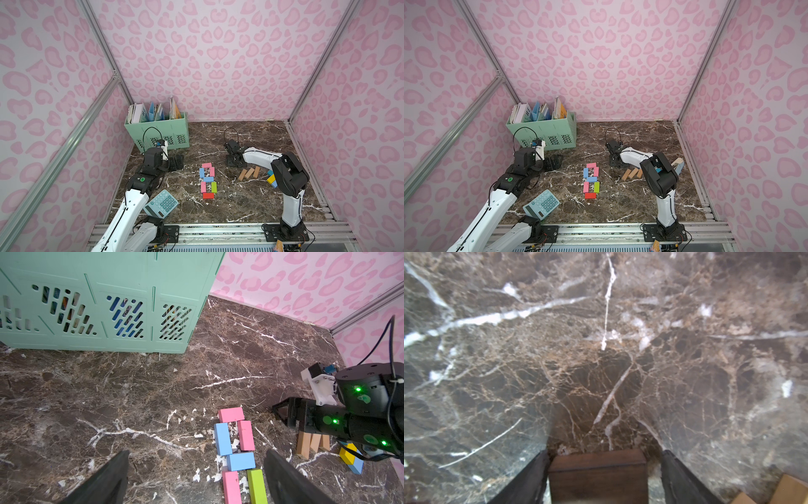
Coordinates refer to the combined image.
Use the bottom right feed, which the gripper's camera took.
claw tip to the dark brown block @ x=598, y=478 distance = 0.5 in
